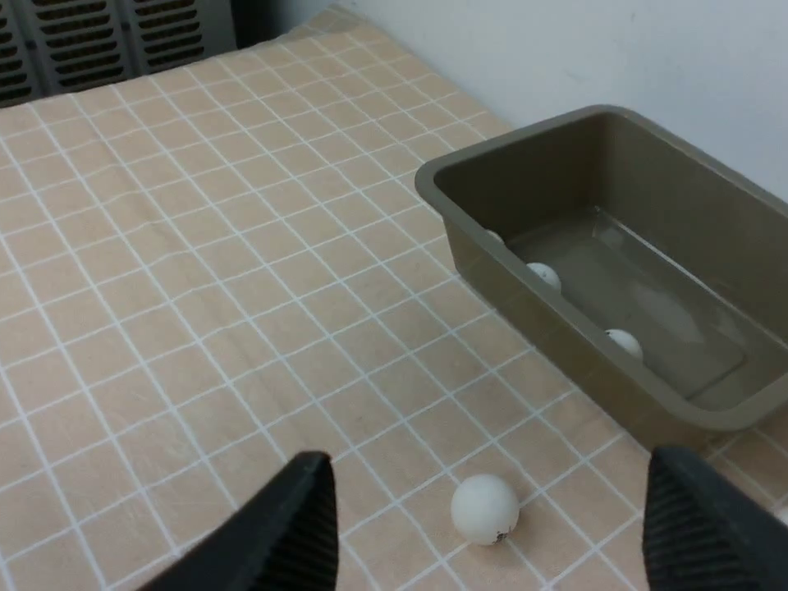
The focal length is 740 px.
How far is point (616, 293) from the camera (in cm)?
60.8
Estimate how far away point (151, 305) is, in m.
0.558
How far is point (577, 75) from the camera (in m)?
0.691
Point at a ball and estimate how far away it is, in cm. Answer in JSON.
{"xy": [484, 503], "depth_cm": 42.2}
